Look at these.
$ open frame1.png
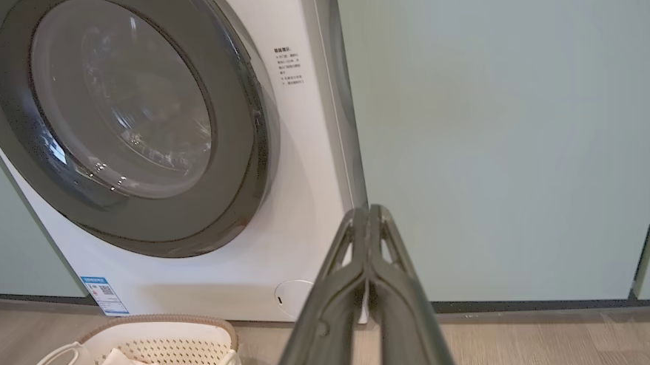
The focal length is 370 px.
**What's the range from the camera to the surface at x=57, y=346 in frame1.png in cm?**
approx. 86.0 cm

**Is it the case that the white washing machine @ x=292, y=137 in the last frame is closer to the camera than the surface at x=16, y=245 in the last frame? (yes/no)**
yes

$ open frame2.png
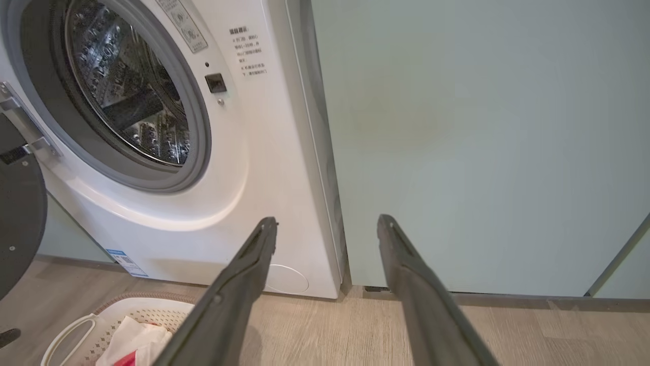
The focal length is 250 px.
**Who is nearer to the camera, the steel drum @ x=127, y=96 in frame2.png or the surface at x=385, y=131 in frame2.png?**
the surface at x=385, y=131 in frame2.png

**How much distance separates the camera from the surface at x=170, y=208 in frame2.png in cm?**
approx. 47.3 cm

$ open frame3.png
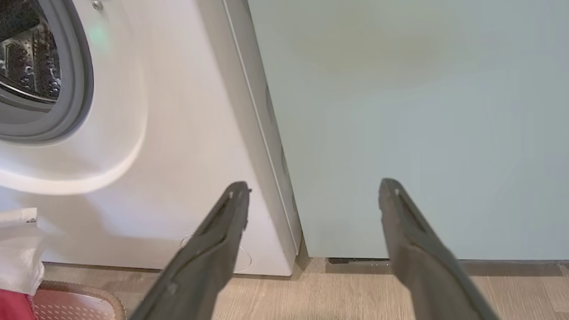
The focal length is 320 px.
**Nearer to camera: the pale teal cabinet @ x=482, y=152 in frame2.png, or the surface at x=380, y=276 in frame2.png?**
the pale teal cabinet @ x=482, y=152 in frame2.png

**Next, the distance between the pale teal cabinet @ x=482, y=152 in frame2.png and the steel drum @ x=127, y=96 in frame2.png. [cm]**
approx. 69.9 cm

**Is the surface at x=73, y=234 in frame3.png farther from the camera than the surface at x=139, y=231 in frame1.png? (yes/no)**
no

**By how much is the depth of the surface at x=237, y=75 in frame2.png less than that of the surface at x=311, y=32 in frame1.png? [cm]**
16.2 cm

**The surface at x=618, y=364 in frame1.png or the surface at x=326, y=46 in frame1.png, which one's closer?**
the surface at x=326, y=46 in frame1.png

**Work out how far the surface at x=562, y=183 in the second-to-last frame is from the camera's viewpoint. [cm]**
approx. 29.2 cm

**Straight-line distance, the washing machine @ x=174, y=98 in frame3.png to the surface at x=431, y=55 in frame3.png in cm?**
approx. 23.9 cm

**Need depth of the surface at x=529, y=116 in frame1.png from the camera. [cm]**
approx. 43.0 cm

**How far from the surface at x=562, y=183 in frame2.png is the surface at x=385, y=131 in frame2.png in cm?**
approx. 22.9 cm

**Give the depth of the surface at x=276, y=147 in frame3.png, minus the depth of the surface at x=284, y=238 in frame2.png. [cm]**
-7.7 cm

